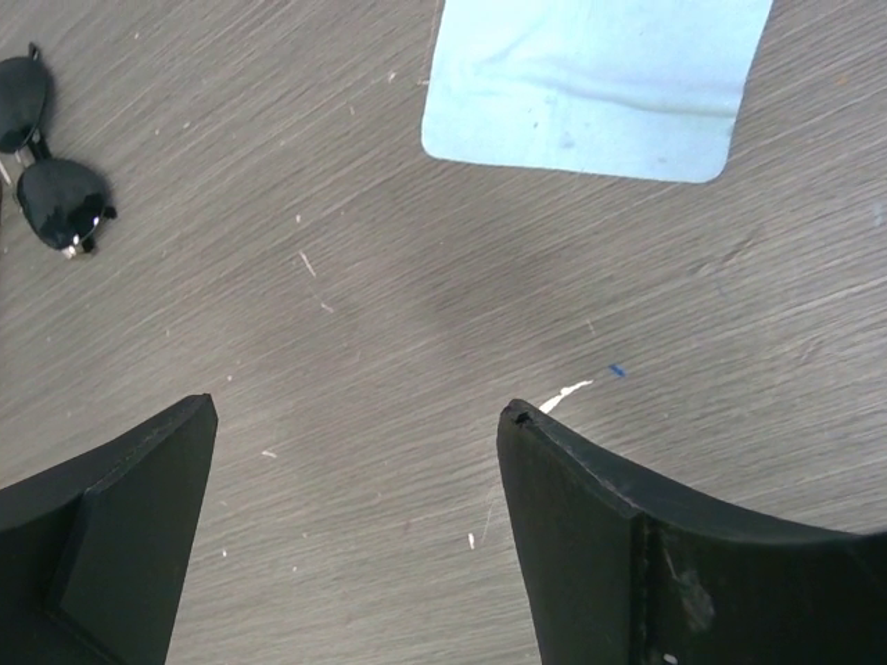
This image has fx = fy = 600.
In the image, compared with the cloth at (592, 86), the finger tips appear lower.
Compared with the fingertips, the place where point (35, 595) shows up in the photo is lower.
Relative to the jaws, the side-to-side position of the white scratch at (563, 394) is 4 inches to the right.
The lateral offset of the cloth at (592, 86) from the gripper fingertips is 4 inches to the right.
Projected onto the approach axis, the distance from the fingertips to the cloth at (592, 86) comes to 7 inches.
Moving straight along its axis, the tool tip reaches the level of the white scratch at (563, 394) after 3 inches.
